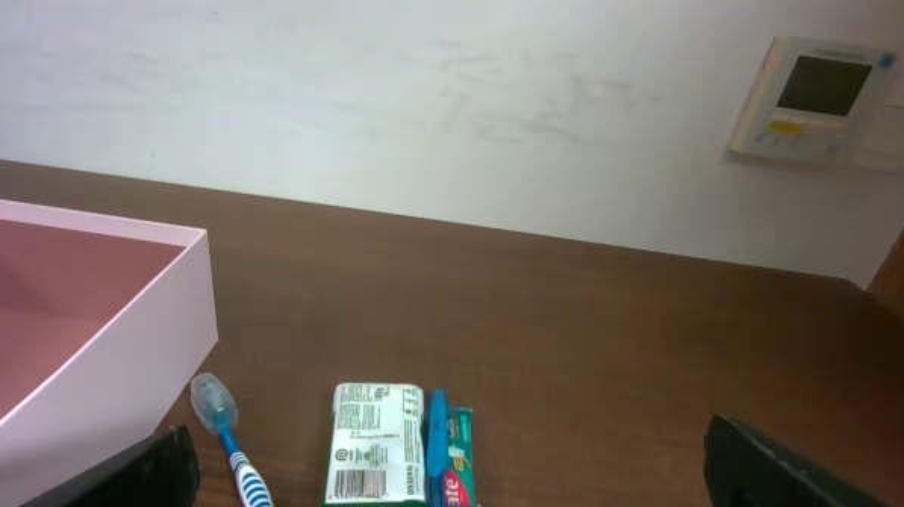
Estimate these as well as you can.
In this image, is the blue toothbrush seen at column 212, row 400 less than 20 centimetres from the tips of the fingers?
no
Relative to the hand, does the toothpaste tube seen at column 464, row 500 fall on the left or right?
Confirmed: right.
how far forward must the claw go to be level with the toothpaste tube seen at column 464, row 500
Something like 10.8 centimetres.
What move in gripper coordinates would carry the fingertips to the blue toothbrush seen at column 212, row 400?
Shift 13.1 centimetres left, 11.9 centimetres down and 16.0 centimetres forward.
